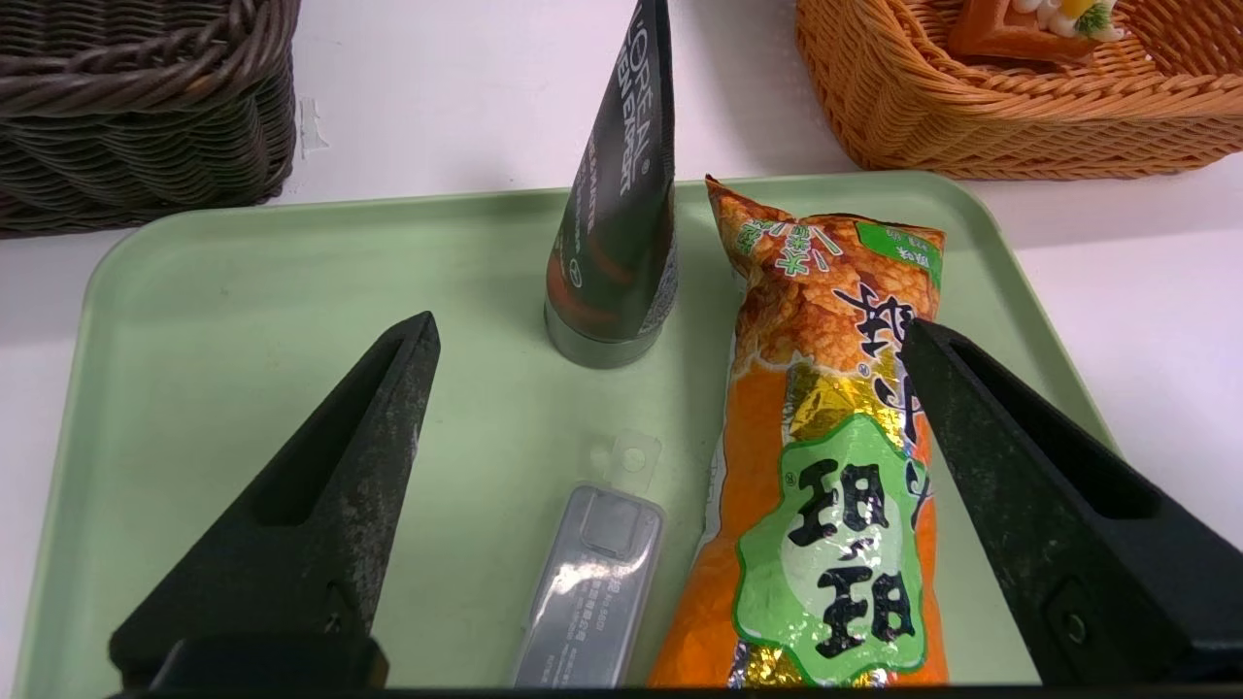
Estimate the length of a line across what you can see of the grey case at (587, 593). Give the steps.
Real size ≈ 3.4 cm
Edges: (540, 580), (643, 610)
Size in the image = √((643 − 540)² + (610 − 580)²) = 107 px
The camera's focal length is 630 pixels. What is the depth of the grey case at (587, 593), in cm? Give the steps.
Distance from the camera = focal length × real size / size in the image = 630 × 3.4 / 107 = 20.0 cm
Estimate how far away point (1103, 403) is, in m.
0.280
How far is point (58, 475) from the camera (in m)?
0.197
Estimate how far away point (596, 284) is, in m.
0.185
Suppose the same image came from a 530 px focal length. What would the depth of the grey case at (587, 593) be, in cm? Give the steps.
Distance from the camera = focal length × real size / size in the image = 530 × 3.4 / 107 = 16.8 cm
